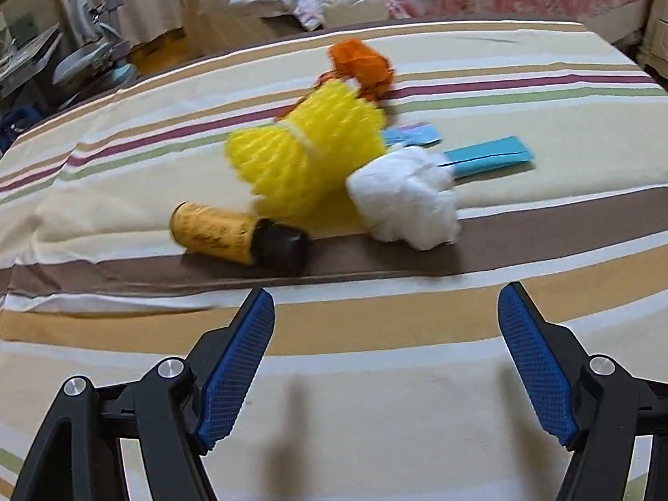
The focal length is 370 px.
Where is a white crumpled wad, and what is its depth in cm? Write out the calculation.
Location: (411, 197)
Endpoints: (384, 154), (433, 247)
Size in pixels = sqrt((433 - 384)^2 + (247 - 154)^2) = 105 px
True size ≈ 4.3 cm
Distance = focal length * true size / size in pixels = 370 * 4.3 / 105 = 15.2 cm
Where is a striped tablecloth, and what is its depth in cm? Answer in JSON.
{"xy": [440, 383], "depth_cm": 12.4}
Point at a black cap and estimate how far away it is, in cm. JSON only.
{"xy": [284, 249], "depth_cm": 15.1}
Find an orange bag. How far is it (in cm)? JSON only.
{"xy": [360, 66], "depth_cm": 21.1}
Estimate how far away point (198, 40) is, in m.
1.650
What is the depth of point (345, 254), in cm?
16.6
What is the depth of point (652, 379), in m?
0.109
